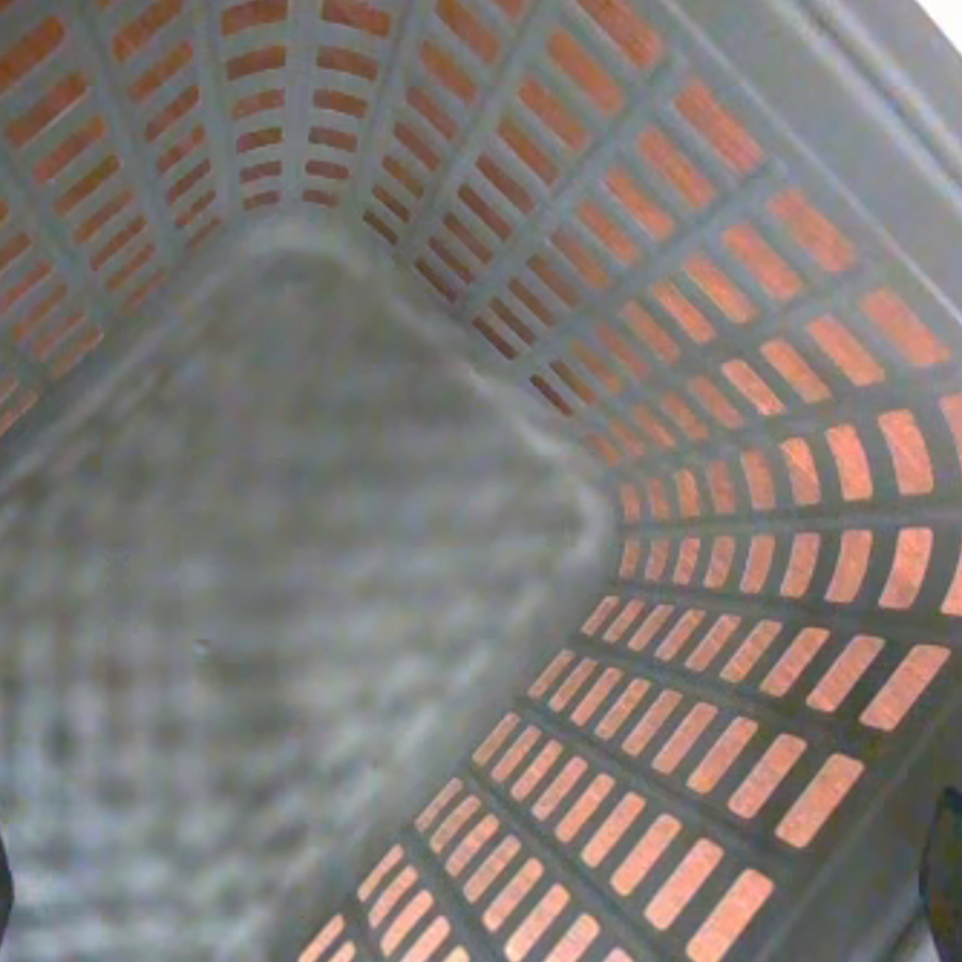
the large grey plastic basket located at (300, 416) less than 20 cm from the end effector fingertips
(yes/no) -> no
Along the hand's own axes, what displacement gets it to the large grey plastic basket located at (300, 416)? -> left 7.6 cm, down 6.9 cm, forward 31.6 cm
